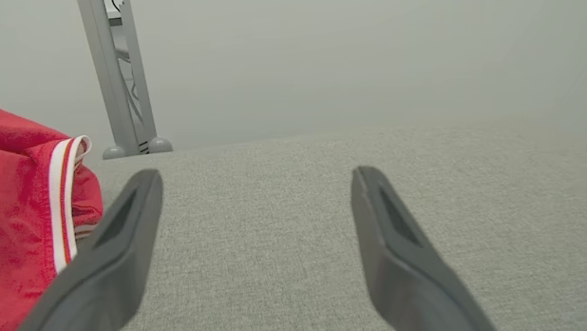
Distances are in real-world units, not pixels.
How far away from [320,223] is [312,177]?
0.07 m

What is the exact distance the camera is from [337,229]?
330mm

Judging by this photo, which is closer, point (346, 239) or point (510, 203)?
point (346, 239)

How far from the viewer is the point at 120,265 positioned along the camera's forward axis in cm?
7.9

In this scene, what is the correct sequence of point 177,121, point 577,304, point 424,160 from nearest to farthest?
point 577,304
point 424,160
point 177,121

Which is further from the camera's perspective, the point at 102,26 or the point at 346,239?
the point at 102,26

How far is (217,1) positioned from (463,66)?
0.41 metres

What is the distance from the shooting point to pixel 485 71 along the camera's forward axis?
0.80m

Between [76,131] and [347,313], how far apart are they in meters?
0.62

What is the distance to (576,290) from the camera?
0.28 meters

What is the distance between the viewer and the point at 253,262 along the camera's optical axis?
30.1 cm

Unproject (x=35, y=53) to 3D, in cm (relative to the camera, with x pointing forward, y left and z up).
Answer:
(67.0, 39.0, 16.8)

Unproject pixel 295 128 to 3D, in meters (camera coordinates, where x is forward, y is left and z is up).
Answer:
(0.803, -0.002, 0.063)

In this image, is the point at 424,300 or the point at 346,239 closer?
the point at 424,300

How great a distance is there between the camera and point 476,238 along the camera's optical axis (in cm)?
31.9

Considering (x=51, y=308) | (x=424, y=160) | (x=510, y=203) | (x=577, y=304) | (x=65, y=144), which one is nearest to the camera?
(x=51, y=308)

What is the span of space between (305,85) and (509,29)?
1.104 feet

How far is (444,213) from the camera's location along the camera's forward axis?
34.5cm

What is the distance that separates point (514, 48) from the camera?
787 mm

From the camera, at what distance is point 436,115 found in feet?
2.70

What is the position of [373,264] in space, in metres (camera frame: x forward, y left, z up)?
(0.088, -0.014, -0.018)

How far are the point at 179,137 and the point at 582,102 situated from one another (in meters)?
0.70

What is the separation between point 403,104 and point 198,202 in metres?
0.53
